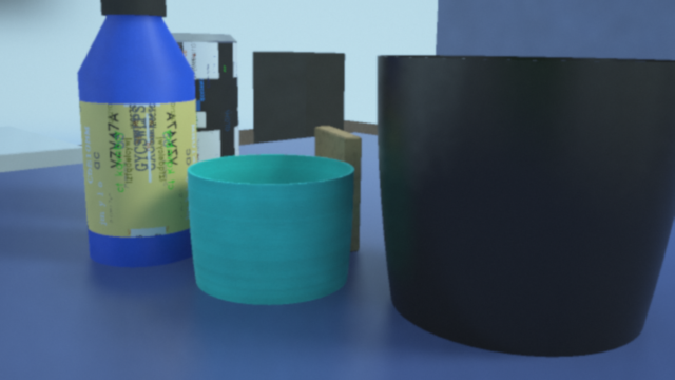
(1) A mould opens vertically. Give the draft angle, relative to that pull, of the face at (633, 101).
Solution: About 1 degree.
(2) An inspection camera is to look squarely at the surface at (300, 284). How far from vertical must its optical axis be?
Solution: About 85 degrees.
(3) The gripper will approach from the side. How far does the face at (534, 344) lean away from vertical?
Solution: About 9 degrees.
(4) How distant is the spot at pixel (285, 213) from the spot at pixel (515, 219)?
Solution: About 9 cm.
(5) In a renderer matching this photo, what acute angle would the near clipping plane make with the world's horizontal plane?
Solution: About 78 degrees.
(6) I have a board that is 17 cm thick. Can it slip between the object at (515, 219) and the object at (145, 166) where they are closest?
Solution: No.
